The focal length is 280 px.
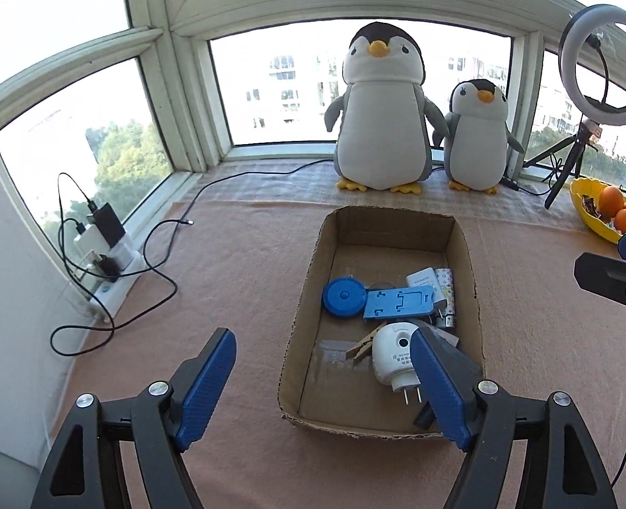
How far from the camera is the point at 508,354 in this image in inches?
9.57

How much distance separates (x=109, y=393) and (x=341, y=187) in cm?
50.4

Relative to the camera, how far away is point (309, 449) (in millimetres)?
213

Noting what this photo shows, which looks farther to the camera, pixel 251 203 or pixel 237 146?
pixel 237 146

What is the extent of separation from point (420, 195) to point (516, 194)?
22.2cm

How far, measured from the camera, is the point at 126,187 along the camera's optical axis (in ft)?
1.537

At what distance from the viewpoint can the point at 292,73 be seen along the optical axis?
50.3cm

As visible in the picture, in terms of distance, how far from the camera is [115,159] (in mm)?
423

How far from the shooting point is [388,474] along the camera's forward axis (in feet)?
0.609

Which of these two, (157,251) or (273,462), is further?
(157,251)

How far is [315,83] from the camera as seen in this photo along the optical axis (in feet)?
1.682

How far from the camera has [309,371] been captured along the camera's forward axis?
0.877 feet

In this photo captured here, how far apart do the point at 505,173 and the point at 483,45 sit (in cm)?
28.4

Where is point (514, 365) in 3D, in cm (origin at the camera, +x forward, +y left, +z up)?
(23.3, -22.4, -12.4)

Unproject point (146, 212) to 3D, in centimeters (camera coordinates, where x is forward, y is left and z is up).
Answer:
(49.6, 34.4, 8.6)

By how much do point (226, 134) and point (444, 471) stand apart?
745 millimetres

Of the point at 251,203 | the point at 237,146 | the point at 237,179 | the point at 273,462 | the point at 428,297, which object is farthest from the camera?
the point at 237,146

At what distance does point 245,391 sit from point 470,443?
0.837 ft

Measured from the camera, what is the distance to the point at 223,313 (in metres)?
0.336

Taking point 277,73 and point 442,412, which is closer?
point 442,412

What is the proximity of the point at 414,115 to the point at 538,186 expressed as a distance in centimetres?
35.2

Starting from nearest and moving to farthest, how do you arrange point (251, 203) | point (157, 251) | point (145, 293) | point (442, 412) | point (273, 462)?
point (442, 412)
point (273, 462)
point (145, 293)
point (157, 251)
point (251, 203)

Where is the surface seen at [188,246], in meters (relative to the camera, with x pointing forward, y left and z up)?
(0.436, 0.210, 0.013)
